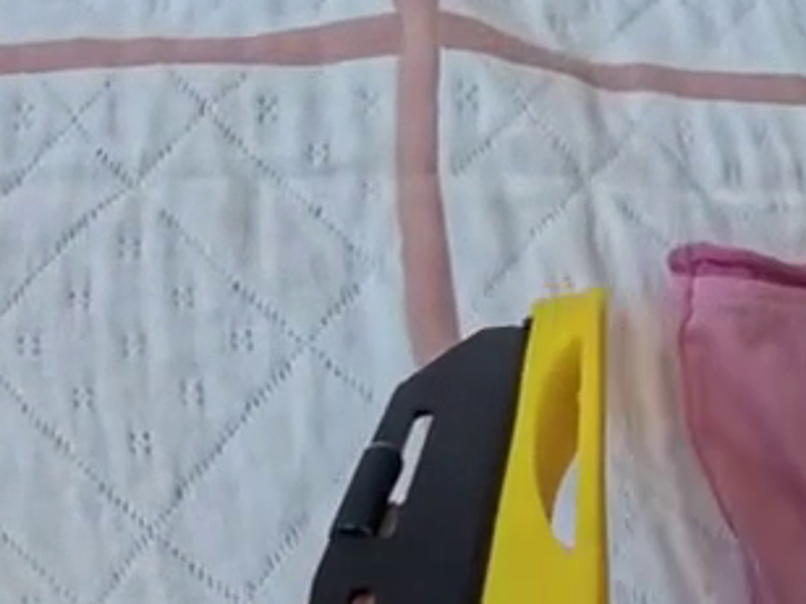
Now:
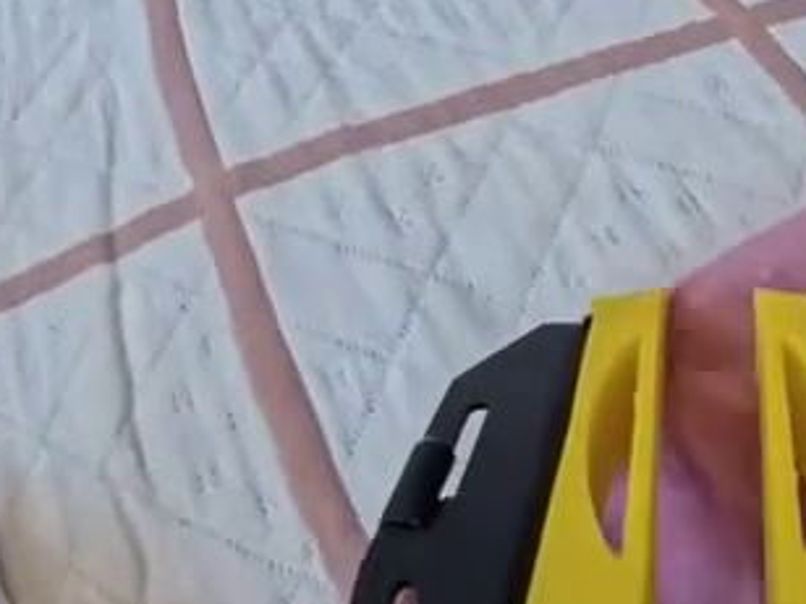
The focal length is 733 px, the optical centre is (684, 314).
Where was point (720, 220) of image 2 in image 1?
out of view
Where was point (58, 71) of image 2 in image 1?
[262, 448]
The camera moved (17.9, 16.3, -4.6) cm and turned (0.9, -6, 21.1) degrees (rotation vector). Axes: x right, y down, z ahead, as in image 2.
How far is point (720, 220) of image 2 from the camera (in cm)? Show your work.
Match in image 1: out of view, so can't triangulate
Depth by eye ≈ 22.7 cm
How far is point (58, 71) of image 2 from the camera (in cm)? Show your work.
Match in image 1: (262, 448)
Lens distortion: too large to triangulate
Depth by eye ≈ 21.6 cm
